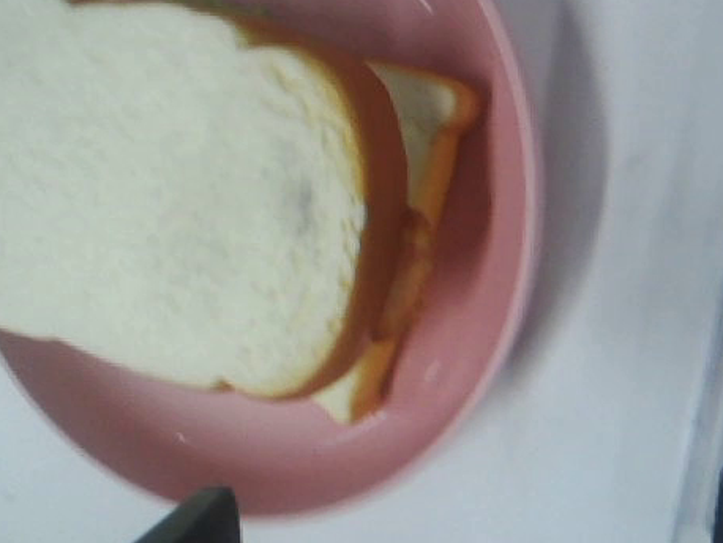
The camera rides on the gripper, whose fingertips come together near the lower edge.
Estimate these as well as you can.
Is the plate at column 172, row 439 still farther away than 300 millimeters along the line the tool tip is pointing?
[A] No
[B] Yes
A
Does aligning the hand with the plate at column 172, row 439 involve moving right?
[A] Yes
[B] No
B
